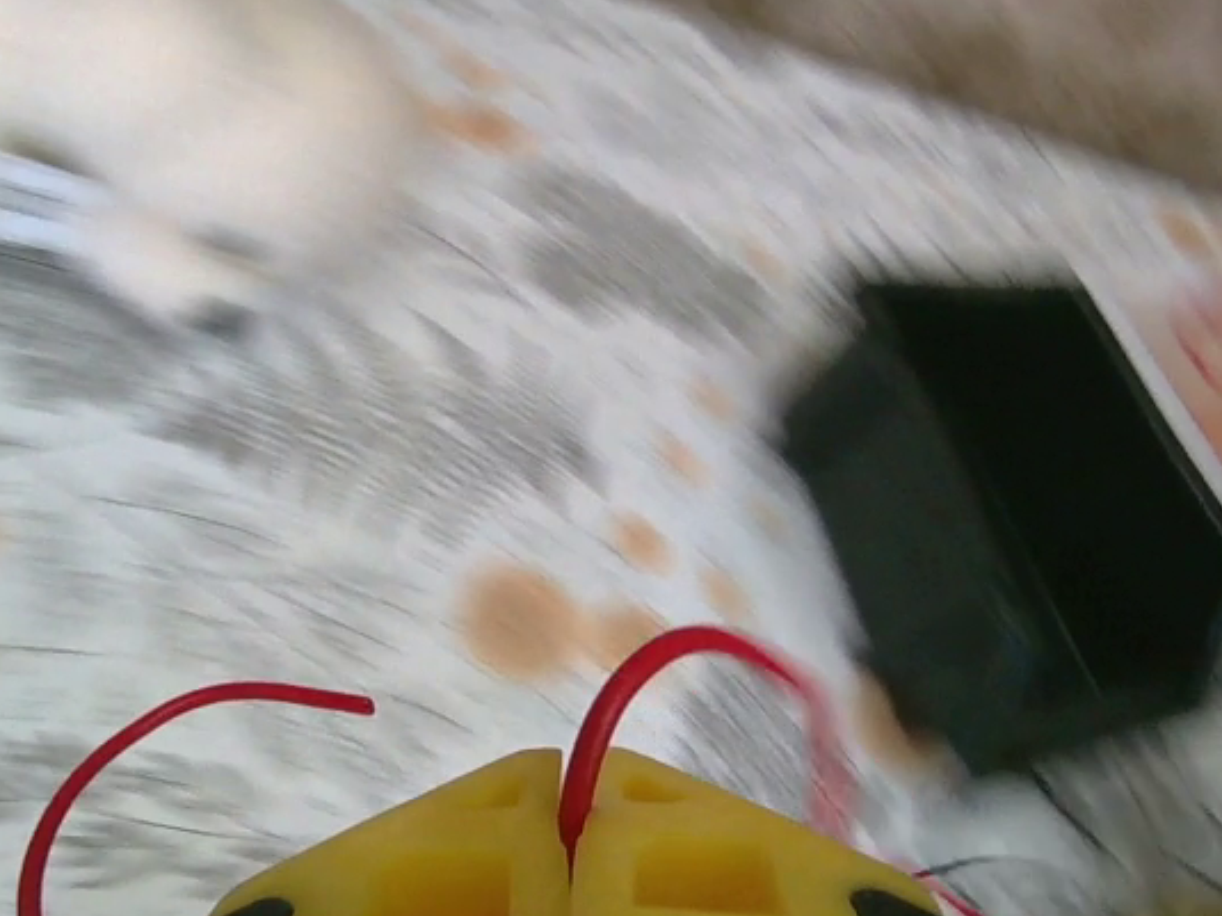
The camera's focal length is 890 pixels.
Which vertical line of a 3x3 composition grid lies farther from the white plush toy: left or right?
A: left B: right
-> B: right
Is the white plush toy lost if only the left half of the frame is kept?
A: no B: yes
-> A: no
